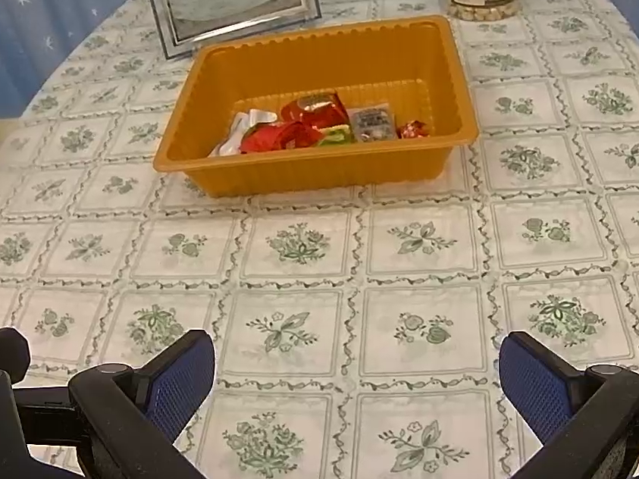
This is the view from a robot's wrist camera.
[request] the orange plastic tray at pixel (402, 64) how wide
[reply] 27.0 centimetres
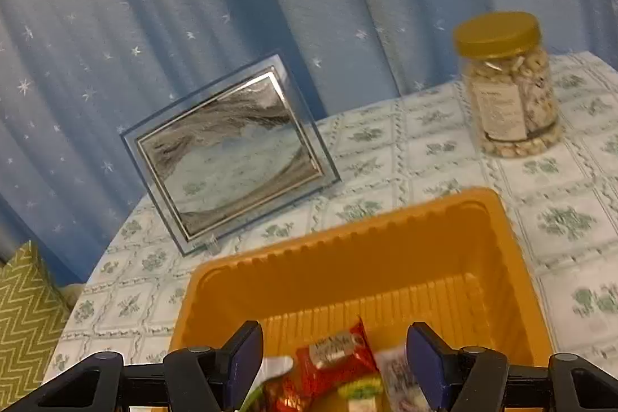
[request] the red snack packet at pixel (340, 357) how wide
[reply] 3.6 centimetres
